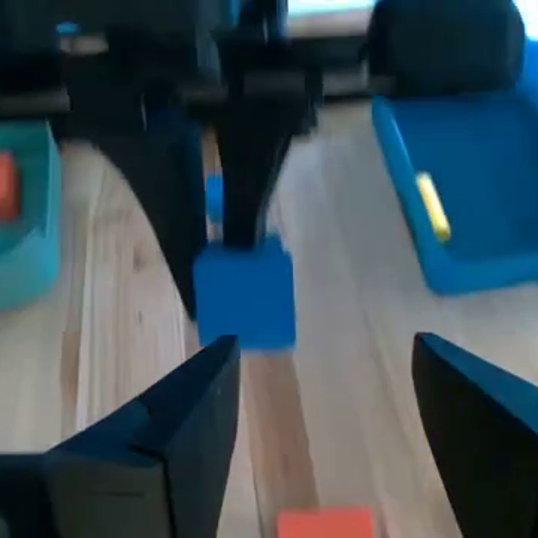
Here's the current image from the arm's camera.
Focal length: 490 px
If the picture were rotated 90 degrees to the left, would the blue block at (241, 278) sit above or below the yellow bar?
below
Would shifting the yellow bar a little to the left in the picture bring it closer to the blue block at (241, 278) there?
yes
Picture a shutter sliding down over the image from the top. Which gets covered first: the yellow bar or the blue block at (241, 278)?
the yellow bar
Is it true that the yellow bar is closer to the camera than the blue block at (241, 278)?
no
